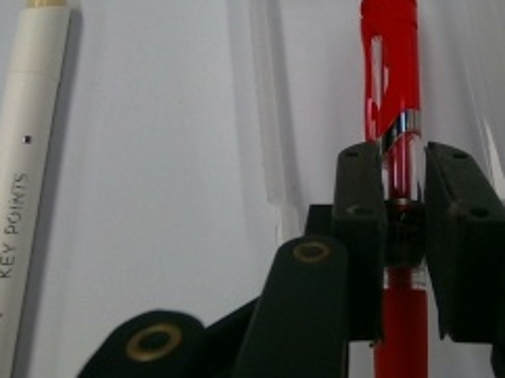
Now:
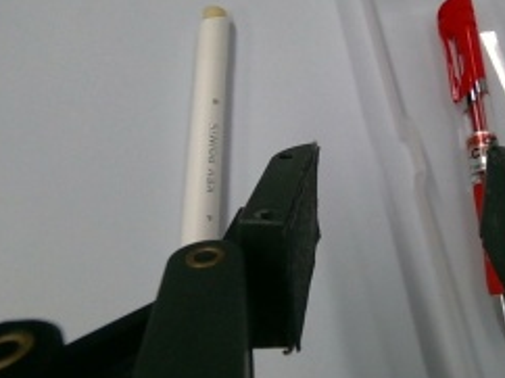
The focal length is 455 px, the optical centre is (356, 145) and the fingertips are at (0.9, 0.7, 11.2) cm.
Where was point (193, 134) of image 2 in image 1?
out of view
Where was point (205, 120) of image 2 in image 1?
[8, 167]
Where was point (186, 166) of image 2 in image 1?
out of view
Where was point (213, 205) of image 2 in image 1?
[8, 298]
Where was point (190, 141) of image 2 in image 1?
out of view
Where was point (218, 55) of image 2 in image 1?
[39, 67]
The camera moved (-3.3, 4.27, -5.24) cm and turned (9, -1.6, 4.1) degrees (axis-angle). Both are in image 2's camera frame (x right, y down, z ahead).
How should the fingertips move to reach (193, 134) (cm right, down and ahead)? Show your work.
In image 1: out of view, so can't triangulate
Depth: about 17.6 cm
Right of the camera = (x - centre x) * depth / focal length = (193 - 356) * 17.6 / 455 = -6.3 cm
Down from the camera = (y - centre y) * depth / focal length = (134 - 145) * 17.6 / 455 = -0.4 cm
From the fingertips = (right, down, depth) - fingertips = (-6.3, -0.4, 17.6) - (0.9, 0.7, 11.2) = (-7.2, -1.1, 6.4) cm
Between the fingers? no
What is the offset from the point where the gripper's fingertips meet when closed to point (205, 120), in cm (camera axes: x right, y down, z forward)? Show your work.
In image 1: (8, 167)
Lens distortion: small
Without the rotation = (8, 167) rotated by (-9, 1.6, -4.1) degrees = (25, 263)
Shift in x = 25 - 205 = -180 px
Pixels from centre = 25 - 356 = -331 px
Depth = (focal length * move right - pixels from centre * move ahead) / shift = (455 * (-3.3) - (-331) * (-5.24)) / (-180) = (-1501.5 - 1734.44) / (-180) = -3235.94 / (-180) = 18.0 cm
Right of the camera = (x - centre x) * depth / focal length = (205 - 356) * 18.0 / 455 = -6.0 cm
Down from the camera = (y - centre y) * depth / focal length = (120 - 145) * 18.0 / 455 = -1.0 cm
From the fingertips = (right, down, depth) - fingertips = (-6.0, -1.0, 18.0) - (0.9, 0.7, 11.2) = (-6.9, -1.7, 6.8) cm
Between the fingers? no
